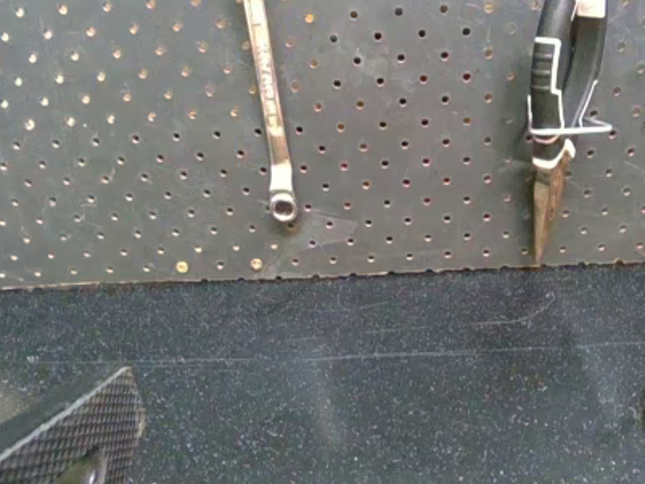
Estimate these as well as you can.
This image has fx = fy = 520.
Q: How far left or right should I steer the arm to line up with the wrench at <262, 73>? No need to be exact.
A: 8 cm to the left
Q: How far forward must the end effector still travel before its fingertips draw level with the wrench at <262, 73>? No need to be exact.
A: approx. 23 cm
